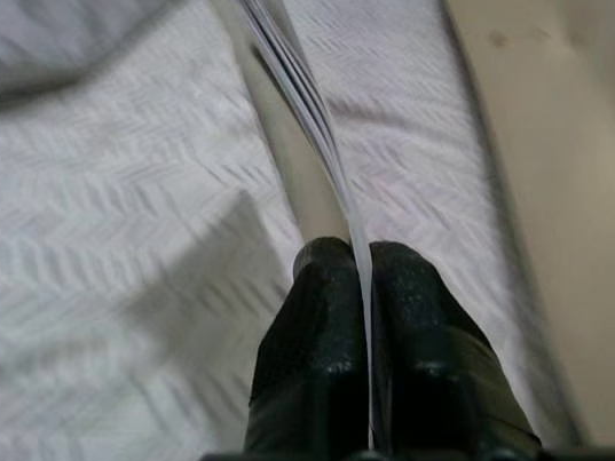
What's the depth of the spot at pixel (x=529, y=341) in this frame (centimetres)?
34.3 centimeters
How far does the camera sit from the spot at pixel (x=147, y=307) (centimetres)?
32.6 centimeters
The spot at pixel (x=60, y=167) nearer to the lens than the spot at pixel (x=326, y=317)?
no
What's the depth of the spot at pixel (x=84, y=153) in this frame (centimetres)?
43.0 centimeters
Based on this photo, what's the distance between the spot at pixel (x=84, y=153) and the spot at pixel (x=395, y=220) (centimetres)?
28.7 centimeters
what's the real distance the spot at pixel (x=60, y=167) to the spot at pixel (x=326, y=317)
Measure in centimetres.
41.2 centimeters
